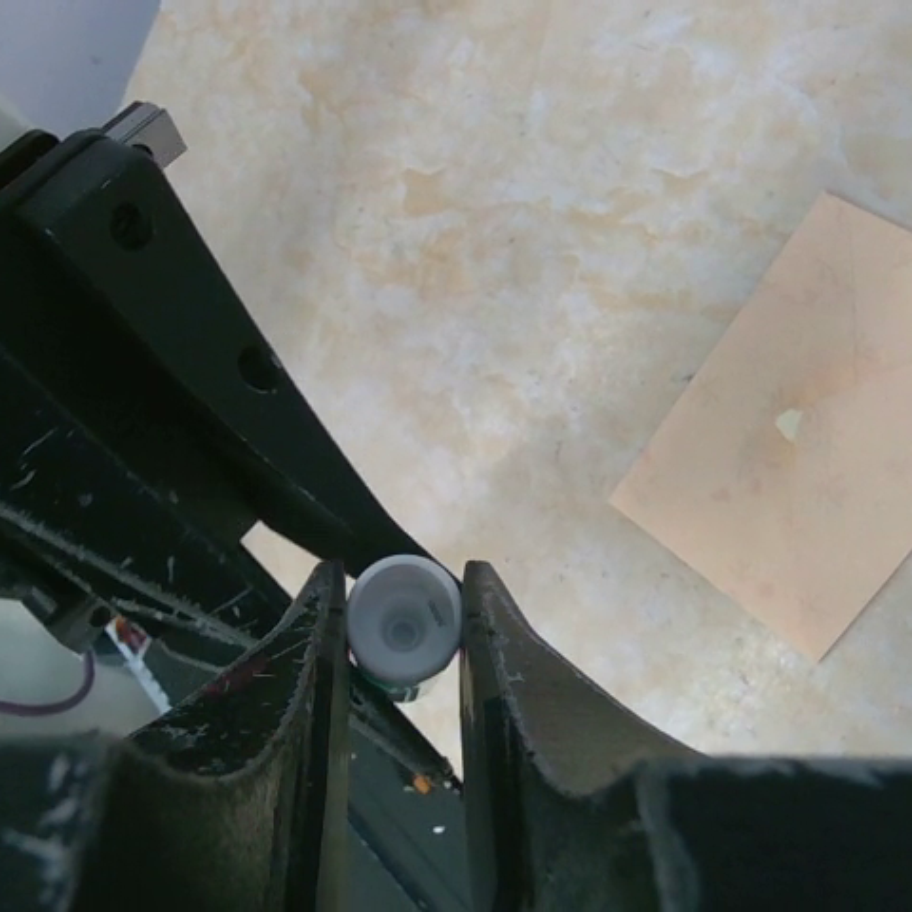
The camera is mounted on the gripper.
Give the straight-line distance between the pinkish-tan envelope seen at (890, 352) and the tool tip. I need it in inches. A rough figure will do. 10in
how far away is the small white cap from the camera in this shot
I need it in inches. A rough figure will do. 5in
